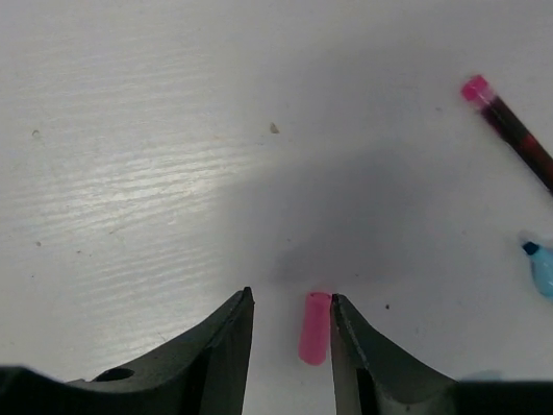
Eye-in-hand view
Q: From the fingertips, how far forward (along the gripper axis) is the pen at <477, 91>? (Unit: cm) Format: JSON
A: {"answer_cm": 7.4}
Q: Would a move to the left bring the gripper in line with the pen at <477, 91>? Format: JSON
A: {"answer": false}
